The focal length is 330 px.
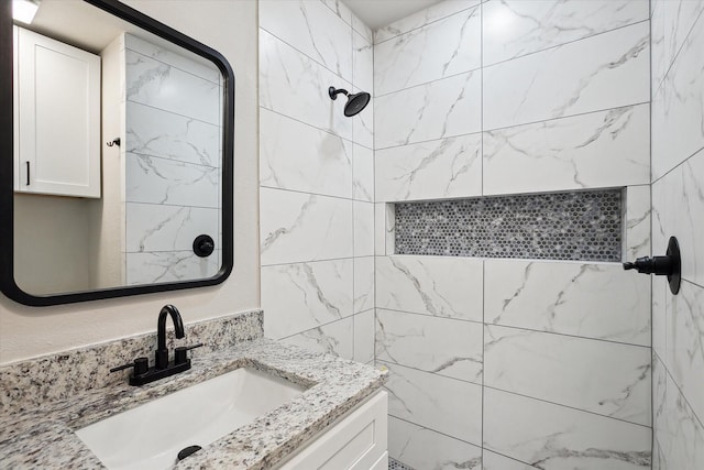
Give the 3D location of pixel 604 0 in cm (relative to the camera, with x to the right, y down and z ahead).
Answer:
(105, -97, 137)

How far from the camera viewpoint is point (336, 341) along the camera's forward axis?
1692 millimetres

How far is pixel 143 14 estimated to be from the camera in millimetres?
964

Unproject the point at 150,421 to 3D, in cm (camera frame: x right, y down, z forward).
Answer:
(-51, 47, 83)

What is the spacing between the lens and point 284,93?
1.42 meters

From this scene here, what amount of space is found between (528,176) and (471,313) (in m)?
0.72

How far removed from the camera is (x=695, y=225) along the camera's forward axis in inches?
28.3

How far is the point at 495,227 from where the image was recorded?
172 cm

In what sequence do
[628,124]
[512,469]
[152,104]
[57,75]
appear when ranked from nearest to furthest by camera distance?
1. [57,75]
2. [152,104]
3. [628,124]
4. [512,469]

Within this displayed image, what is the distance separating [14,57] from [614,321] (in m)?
2.09

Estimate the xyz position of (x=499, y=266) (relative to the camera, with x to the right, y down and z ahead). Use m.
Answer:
(0.72, 0.15, 1.61)

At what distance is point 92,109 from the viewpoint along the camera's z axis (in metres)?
0.87

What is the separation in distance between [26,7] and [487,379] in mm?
2088

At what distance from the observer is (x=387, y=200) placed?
197cm

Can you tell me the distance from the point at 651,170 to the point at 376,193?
1246 mm

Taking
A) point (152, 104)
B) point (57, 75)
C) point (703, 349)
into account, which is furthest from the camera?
point (152, 104)

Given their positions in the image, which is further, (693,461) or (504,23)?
(504,23)

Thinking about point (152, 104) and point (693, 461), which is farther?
point (152, 104)

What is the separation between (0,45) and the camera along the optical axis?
729 mm

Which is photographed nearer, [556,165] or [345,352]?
[556,165]

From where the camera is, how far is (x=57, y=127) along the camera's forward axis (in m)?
0.81

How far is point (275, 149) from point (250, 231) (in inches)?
14.4

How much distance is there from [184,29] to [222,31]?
0.15 meters
